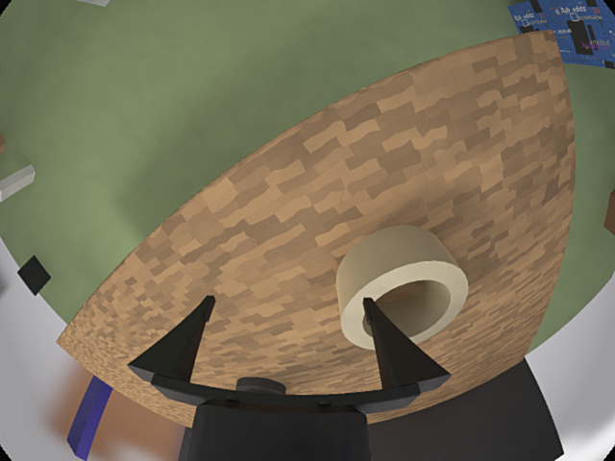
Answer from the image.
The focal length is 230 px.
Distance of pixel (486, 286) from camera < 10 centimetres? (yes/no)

No.

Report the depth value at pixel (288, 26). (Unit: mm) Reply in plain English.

Pixel (288, 26) lies at roughly 663 millimetres from the camera.

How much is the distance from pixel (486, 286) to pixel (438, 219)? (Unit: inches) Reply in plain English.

The distance of pixel (486, 286) from pixel (438, 219) is about 5.5 inches.

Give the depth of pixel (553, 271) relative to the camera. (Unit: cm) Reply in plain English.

Along the camera's viewing axis, pixel (553, 271) is 21.6 centimetres out.

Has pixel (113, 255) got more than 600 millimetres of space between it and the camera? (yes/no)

Yes.

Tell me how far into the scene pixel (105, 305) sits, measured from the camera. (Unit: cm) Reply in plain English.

The distance from the camera to pixel (105, 305) is 25.7 centimetres.

